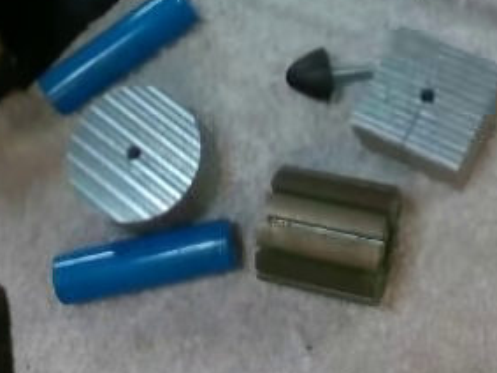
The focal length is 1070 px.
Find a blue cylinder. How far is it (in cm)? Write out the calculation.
Position in the image: (86, 275)
Opposite edges: (53, 282), (236, 242)
Apparent size = sqrt((236 - 53)^2 + (282 - 242)^2) = 187 px
Actual size: about 6.6 cm
Depth = focal length * actual size / apparent size = 1070 * 6.6 / 187 = 37.8 cm
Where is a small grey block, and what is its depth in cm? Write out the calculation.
Position in the image: (431, 101)
Opposite edges: (372, 79), (489, 131)
Apparent size = sqrt((489 - 372)^2 + (131 - 79)^2) = 128 px
Actual size: about 4.2 cm
Depth = focal length * actual size / apparent size = 1070 * 4.2 / 128 = 35.1 cm
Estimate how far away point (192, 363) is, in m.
0.37
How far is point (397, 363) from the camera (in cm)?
35.3
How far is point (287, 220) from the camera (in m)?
0.34
